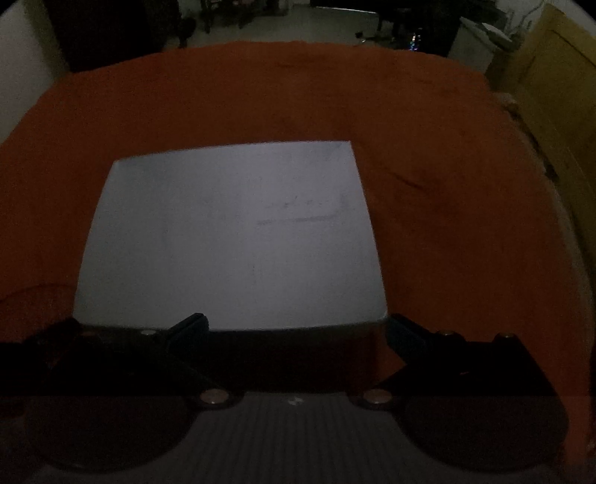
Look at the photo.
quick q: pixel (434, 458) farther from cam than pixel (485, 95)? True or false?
false
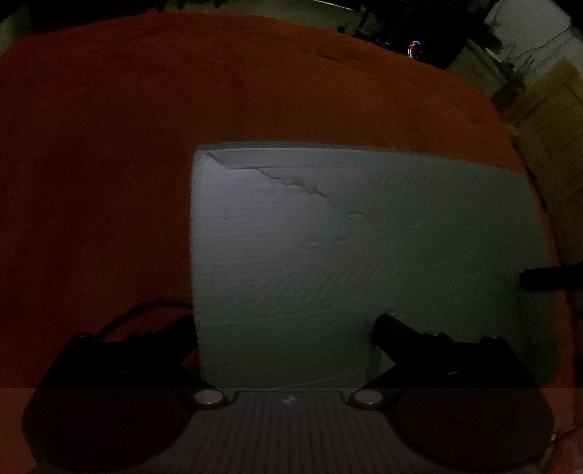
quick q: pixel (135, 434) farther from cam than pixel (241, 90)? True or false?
false
